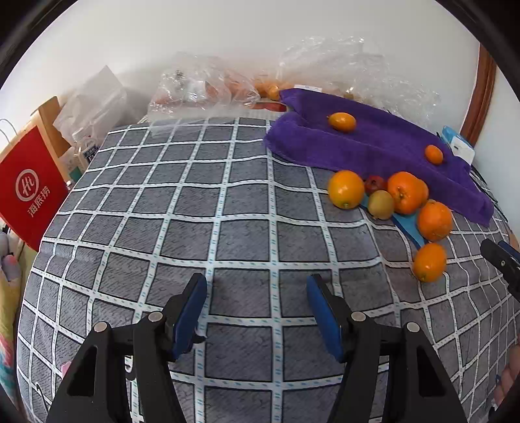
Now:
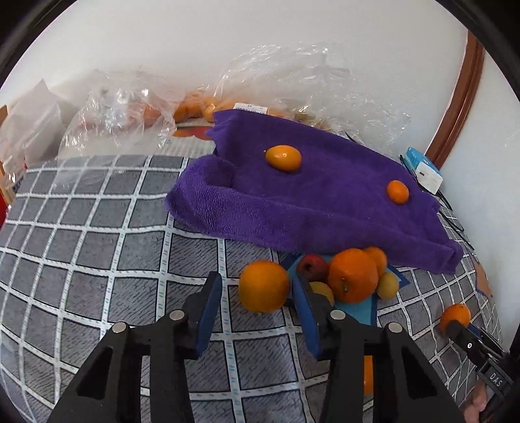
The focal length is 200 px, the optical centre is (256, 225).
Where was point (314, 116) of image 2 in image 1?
[359, 96]
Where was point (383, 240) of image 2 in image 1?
[424, 175]
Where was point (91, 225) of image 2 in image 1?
[196, 159]
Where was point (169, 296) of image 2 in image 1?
[277, 194]
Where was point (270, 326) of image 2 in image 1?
[352, 220]
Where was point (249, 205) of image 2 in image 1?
[329, 139]
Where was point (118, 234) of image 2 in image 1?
[224, 162]
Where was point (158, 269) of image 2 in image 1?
[266, 178]
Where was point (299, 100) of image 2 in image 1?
[345, 83]
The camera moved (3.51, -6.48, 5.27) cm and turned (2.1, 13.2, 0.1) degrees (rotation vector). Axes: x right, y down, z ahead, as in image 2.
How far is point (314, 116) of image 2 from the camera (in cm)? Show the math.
Same point in image 1: (359, 96)
Lens distortion: too large to triangulate
Depth by eye ≈ 32.4 cm
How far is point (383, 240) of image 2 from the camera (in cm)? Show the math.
Same point in image 1: (424, 175)
Lens distortion: too large to triangulate
Depth by eye ≈ 15.6 cm
